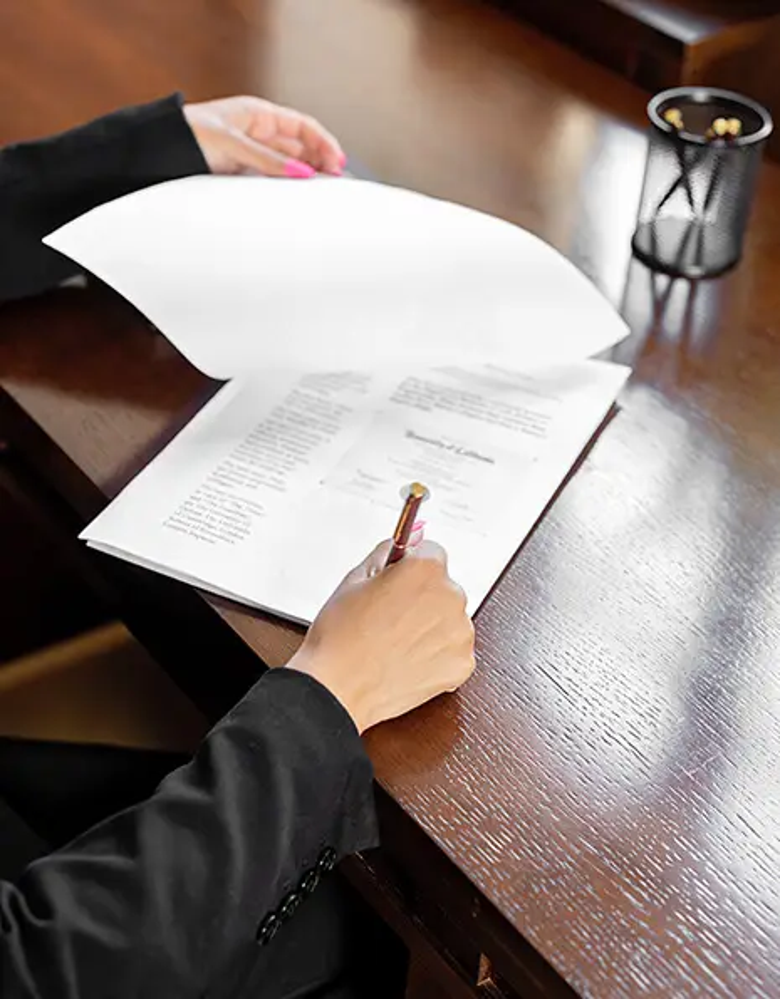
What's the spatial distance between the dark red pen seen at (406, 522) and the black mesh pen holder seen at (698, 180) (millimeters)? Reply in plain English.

The black mesh pen holder seen at (698, 180) lies at a distance from the dark red pen seen at (406, 522) of about 328 millimetres.

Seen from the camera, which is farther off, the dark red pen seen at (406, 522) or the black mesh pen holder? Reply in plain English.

Comparing how far the dark red pen seen at (406, 522) and the black mesh pen holder are from the camera, the farther is the black mesh pen holder.

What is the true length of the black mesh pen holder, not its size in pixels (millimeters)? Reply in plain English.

From one end to the other, the black mesh pen holder is roughly 104 millimetres.

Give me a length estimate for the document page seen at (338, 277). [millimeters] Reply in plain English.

A ruler laid along the document page seen at (338, 277) would read about 305 millimetres.

